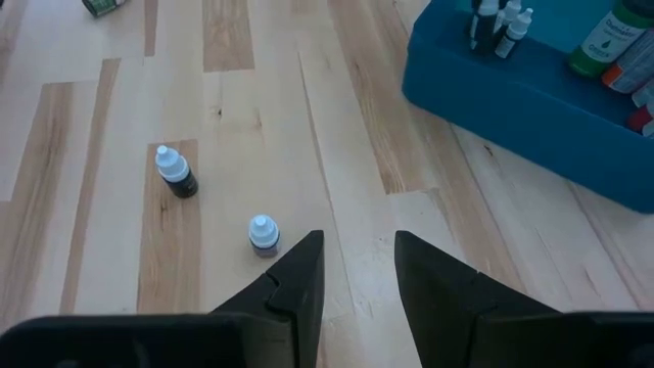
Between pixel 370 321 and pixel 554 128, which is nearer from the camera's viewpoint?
pixel 370 321

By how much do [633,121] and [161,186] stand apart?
1.360ft

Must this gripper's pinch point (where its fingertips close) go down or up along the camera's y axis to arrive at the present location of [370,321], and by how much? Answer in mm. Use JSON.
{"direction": "down", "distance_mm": 68}

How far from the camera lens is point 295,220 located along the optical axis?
24.1 cm

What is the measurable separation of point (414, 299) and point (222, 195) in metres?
0.19

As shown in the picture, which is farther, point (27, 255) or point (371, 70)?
point (371, 70)

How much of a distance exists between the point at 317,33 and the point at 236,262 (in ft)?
0.80

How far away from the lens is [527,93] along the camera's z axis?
0.23 meters

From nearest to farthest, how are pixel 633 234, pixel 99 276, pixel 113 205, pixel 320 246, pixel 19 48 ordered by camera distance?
pixel 320 246 → pixel 99 276 → pixel 113 205 → pixel 633 234 → pixel 19 48

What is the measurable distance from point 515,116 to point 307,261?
0.787ft

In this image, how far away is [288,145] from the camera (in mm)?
271

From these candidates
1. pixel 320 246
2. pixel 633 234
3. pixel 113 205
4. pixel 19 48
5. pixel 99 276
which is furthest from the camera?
pixel 19 48

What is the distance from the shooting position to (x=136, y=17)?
32.8 centimetres

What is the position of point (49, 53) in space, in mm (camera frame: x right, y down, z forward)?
(-250, -119, 296)

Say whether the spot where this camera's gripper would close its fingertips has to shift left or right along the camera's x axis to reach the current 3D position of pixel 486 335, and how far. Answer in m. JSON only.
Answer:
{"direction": "right", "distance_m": 0.016}

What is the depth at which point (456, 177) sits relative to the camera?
27.0 cm

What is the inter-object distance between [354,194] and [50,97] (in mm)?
263

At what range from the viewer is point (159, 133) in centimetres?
26.6

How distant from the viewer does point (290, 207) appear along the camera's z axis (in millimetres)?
245

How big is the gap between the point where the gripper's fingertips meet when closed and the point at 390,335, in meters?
0.13

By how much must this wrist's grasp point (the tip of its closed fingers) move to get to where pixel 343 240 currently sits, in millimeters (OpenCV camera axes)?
(1, 20, 127)

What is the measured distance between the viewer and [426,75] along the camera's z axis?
0.27m

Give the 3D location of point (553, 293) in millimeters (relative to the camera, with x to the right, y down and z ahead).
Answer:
(158, 75, 231)

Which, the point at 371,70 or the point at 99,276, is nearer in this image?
the point at 99,276

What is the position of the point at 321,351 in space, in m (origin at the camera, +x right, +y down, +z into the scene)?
(-0.004, 0.100, 0.201)

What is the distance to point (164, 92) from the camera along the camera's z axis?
28.6 centimetres

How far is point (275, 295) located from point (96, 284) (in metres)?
0.20
